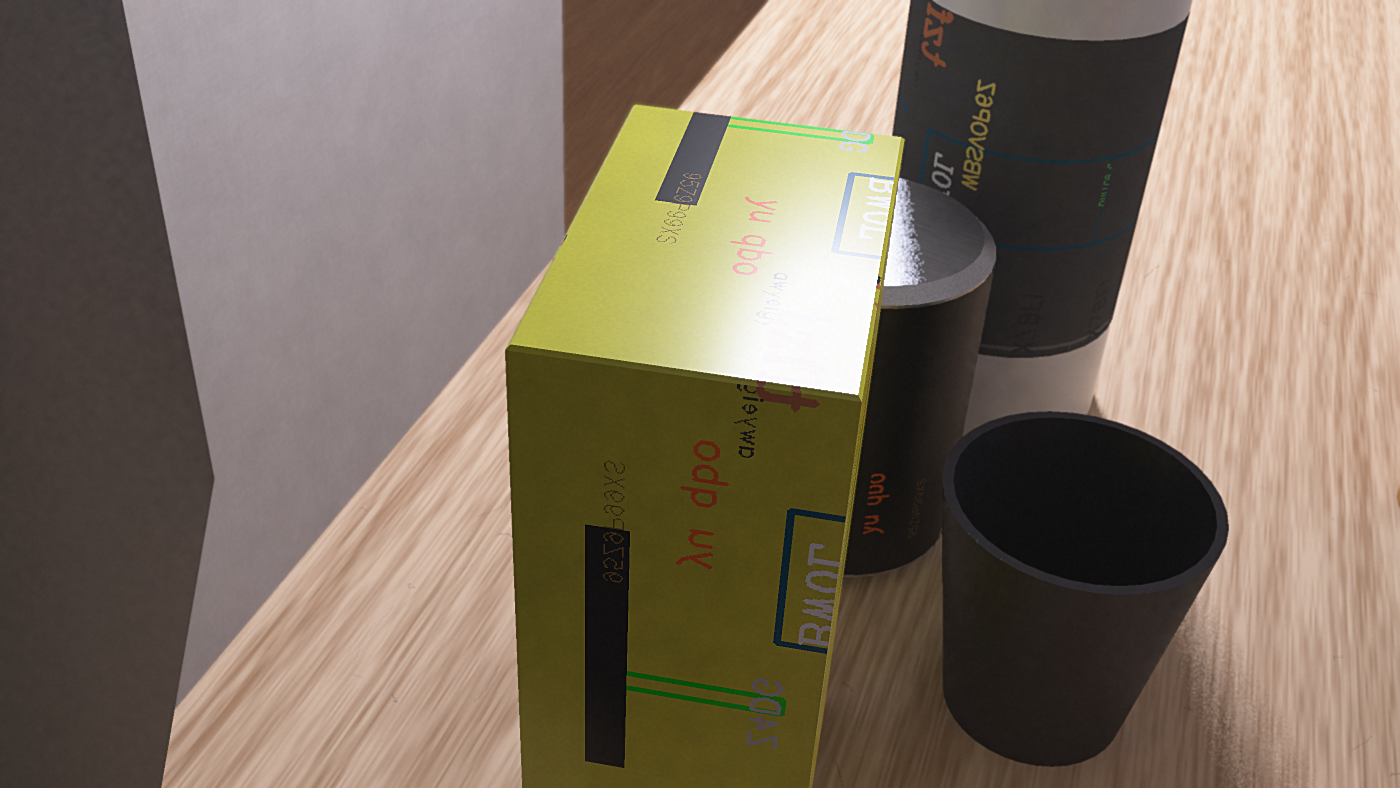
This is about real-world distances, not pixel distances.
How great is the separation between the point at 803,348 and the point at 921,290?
0.161 metres

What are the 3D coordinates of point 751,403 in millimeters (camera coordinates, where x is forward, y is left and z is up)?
(246, -9, -2)

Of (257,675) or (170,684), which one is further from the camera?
(257,675)

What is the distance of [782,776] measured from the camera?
299 millimetres

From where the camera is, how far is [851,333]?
0.257 meters

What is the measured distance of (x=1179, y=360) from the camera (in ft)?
1.899

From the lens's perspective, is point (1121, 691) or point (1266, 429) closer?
point (1121, 691)

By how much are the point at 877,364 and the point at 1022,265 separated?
93mm

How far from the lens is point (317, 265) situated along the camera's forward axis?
97.7 cm

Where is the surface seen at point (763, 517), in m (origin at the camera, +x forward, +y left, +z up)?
(0.260, -0.011, -0.022)

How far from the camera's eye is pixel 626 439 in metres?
0.255

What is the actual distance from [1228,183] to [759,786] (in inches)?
19.82

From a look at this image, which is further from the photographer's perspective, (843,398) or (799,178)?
(799,178)

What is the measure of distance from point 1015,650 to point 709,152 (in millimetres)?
159

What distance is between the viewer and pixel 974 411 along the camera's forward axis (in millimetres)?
518

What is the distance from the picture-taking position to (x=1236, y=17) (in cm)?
88.1

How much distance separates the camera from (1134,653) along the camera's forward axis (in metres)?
0.377

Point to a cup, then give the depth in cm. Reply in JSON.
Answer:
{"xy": [1072, 521], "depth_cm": 42.8}
